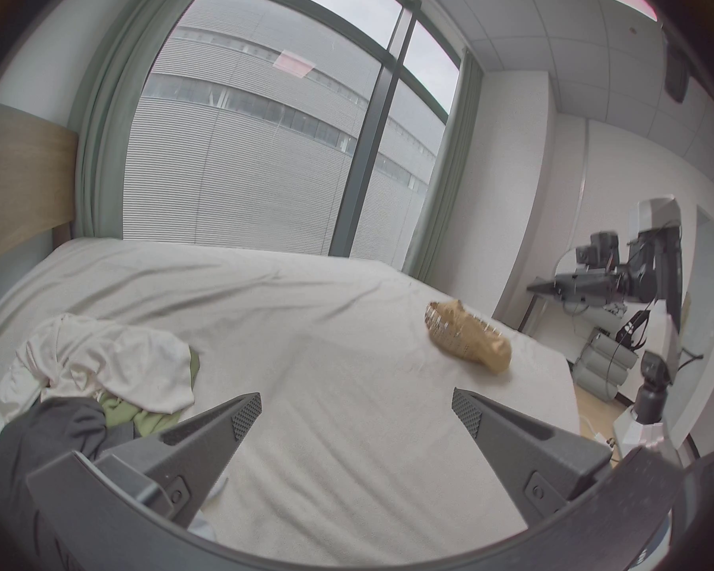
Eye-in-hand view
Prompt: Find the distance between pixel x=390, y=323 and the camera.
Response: Looks like 61 centimetres.

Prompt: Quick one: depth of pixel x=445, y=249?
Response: It's about 202 centimetres away.

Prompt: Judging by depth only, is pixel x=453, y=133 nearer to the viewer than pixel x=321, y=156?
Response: No

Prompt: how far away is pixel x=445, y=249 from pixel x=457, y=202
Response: My estimate is 50 centimetres.

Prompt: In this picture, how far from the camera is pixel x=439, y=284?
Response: 207 centimetres or so.

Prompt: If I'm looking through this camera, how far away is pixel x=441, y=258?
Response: Looks like 205 centimetres.

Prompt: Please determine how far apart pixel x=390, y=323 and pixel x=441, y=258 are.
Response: The distance is about 168 centimetres.

